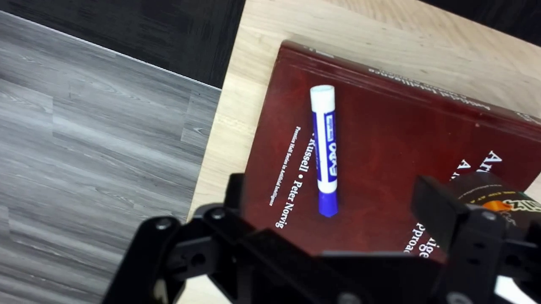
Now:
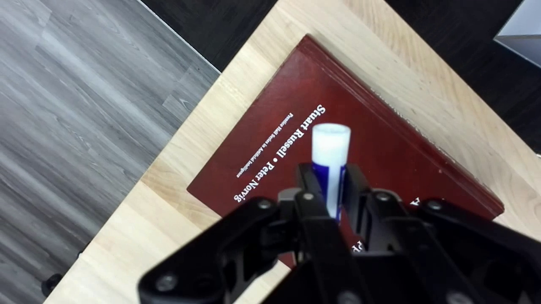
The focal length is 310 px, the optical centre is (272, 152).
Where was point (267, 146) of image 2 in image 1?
[287, 166]
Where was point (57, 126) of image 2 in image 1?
[99, 195]
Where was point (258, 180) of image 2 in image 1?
[292, 201]
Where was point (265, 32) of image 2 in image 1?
[241, 55]
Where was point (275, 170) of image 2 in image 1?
[304, 186]
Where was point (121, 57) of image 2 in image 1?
[127, 112]
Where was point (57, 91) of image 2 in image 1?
[86, 165]
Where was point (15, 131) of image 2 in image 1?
[66, 213]
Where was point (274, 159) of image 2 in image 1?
[300, 176]
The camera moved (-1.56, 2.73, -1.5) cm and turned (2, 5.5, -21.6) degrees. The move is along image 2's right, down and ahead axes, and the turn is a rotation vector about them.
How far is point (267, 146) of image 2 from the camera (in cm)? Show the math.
Same point in image 1: (287, 166)
Lens distortion: small
Without the rotation = (287, 166) rotated by (-2, -5.5, 21.6) degrees = (250, 176)
Disparity in y = 176 - 146 = 30 px
Pixels from centre = 176 - 152 = 24 px
Depth = (focal length * move down - pixels from centre * move ahead) / disparity = (310 * 2.73 - 24 * (-1.5)) / 30 = (846.3 - (-36)) / 30 = 882.3 / 30 = 29.4 cm
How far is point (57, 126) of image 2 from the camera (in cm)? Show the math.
Same point in image 1: (99, 195)
Lens distortion: small
Without the rotation = (99, 195) rotated by (-2, -5.5, 21.6) degrees = (52, 132)
Disparity in y = 132 - 126 = 6 px, too small to triangulate
Depth ≈ 138.9 cm
